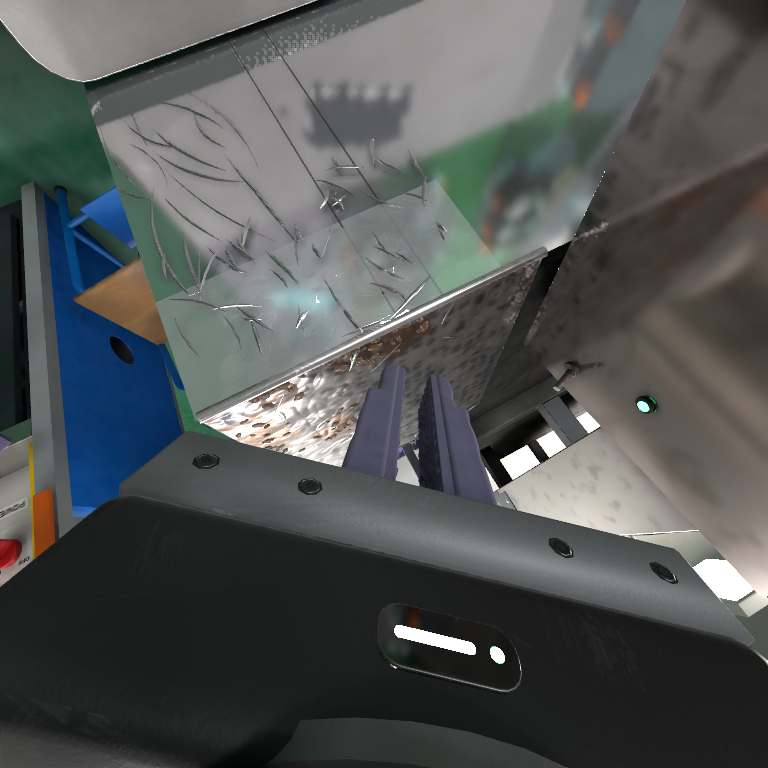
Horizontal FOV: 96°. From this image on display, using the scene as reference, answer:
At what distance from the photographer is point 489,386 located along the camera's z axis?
1.719 ft

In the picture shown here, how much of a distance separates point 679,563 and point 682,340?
0.583 feet

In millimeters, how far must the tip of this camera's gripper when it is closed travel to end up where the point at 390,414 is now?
61

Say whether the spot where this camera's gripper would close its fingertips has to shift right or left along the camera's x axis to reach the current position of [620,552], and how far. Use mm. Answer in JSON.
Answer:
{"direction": "right", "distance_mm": 33}

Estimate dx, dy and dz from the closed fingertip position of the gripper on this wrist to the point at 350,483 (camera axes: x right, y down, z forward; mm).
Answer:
(-22, 17, -114)

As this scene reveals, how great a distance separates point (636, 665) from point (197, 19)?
1.666 feet

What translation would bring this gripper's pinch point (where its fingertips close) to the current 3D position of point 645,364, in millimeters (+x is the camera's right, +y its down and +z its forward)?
(158, -17, 43)

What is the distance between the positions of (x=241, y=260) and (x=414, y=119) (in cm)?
19.3

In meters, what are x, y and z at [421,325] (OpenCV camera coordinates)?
(0.027, -0.043, 0.253)

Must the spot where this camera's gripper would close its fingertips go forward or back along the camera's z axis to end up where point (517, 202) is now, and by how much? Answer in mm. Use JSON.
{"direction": "forward", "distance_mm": 80}

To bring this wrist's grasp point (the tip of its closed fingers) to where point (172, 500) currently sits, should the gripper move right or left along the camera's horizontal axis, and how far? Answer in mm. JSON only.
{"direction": "left", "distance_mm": 50}

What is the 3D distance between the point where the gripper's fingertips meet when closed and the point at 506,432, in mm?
929

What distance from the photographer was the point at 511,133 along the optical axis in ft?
0.944

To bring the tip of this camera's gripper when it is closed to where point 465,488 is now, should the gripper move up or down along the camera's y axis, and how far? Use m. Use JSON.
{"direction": "down", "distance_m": 0.025}

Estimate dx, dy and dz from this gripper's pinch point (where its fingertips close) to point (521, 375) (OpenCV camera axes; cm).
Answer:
(20.7, -1.8, 37.3)

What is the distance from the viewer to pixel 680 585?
0.215 feet

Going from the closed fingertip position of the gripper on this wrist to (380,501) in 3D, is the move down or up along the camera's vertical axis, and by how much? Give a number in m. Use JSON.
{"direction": "down", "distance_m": 0.019}

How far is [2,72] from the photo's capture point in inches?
30.84

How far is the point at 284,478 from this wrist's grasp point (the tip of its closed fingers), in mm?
123

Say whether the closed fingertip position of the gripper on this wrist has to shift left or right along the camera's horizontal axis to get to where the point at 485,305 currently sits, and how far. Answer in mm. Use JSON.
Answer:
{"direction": "right", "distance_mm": 66}
